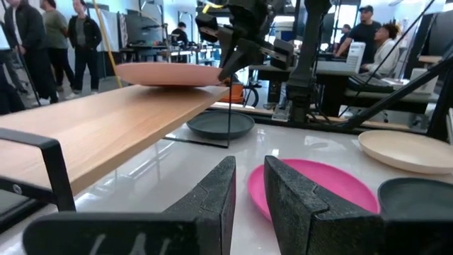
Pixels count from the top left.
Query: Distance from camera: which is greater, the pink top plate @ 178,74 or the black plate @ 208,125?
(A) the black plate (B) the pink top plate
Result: (A) the black plate
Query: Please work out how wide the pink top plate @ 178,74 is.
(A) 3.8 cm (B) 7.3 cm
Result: (A) 3.8 cm
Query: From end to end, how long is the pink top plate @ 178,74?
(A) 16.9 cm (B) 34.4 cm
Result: (A) 16.9 cm
